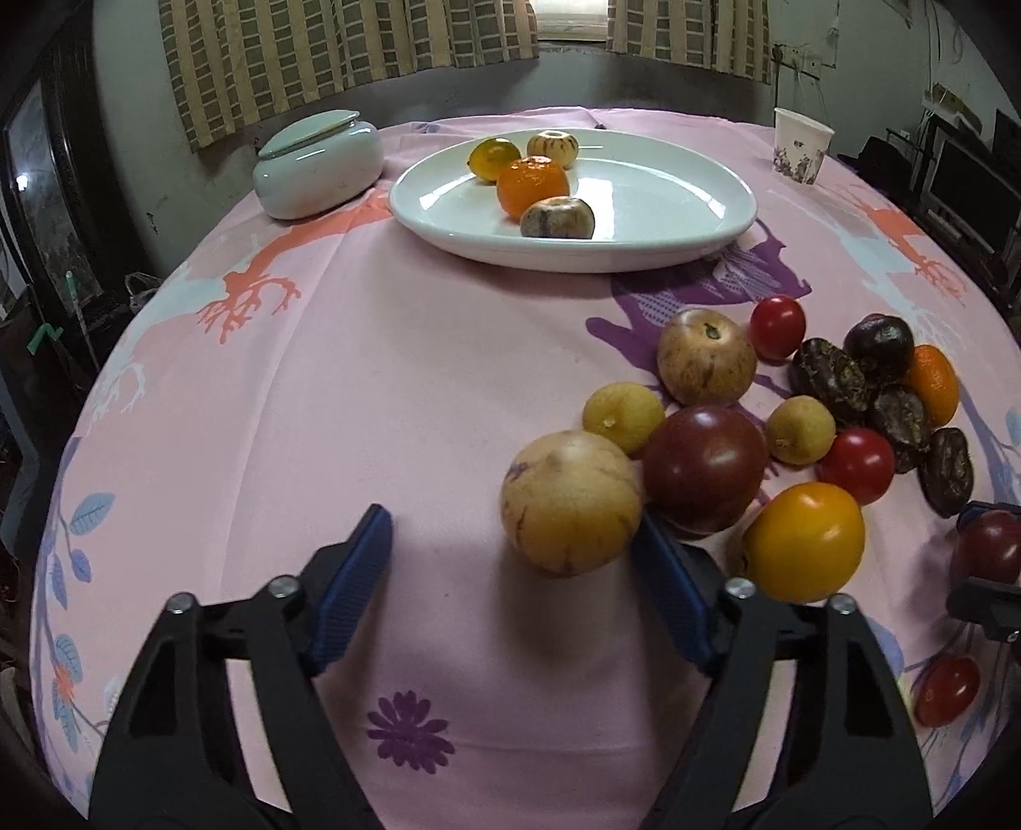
**Question:** If the gripper ignored the item closer to the image's bottom edge, which of the paper cup or the pale tan fruit at pixel column 568, row 494 would it pick?
**Answer:** the paper cup

**Question:** At a constant speed, which of the pale tan fruit at pixel column 568, row 494 or the paper cup would the camera reach sooner if heading straight for it?
**Answer:** the pale tan fruit

**Question:** Does the pale tan fruit at pixel column 568, row 494 fall short of being as far from the camera as the paper cup?
**Answer:** yes

**Question:** Would it be wrong to say the paper cup is in the left half of the picture?
**Answer:** yes

**Question:** For the paper cup to have a smaller x coordinate than the pale tan fruit at pixel column 568, row 494, which way must the x-axis increase across the image: left or right?
**Answer:** left

